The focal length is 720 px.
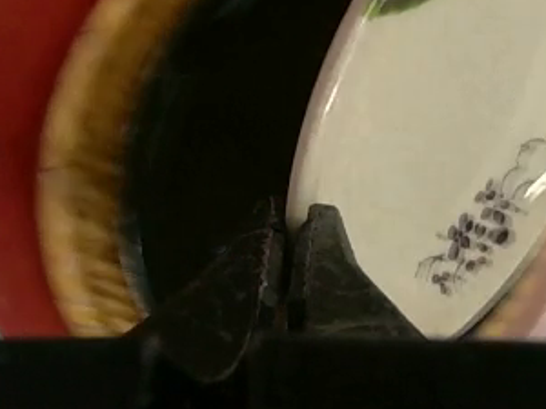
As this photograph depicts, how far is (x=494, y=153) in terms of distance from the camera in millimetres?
202

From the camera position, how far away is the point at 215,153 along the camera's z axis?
0.185 metres

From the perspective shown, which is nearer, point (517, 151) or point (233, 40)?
point (233, 40)

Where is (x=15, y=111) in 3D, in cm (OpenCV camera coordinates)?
(-6.1, -2.2, 17.3)

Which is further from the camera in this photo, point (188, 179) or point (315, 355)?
point (188, 179)

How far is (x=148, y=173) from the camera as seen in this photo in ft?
0.593

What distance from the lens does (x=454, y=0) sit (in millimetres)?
160

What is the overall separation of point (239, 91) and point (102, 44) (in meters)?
0.036

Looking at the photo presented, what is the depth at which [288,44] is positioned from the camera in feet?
0.607

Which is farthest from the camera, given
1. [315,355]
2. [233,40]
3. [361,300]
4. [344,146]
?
[233,40]

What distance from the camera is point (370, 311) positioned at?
0.089 m

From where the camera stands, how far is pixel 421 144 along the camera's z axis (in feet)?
0.585

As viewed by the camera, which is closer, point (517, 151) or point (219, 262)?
point (219, 262)

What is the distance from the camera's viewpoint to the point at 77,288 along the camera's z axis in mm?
184

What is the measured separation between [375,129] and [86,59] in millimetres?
69

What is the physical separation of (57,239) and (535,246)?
0.470 ft

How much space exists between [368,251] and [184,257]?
0.156 feet

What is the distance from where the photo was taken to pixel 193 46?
17.6cm

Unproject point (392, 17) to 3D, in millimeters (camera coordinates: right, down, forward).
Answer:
(25, -39, 146)

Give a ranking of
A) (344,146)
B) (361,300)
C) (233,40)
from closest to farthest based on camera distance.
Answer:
1. (361,300)
2. (344,146)
3. (233,40)

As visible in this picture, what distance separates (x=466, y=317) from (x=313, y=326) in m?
0.144

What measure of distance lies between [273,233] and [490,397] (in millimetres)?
91

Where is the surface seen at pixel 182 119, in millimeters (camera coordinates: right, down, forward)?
(-22, -22, 180)
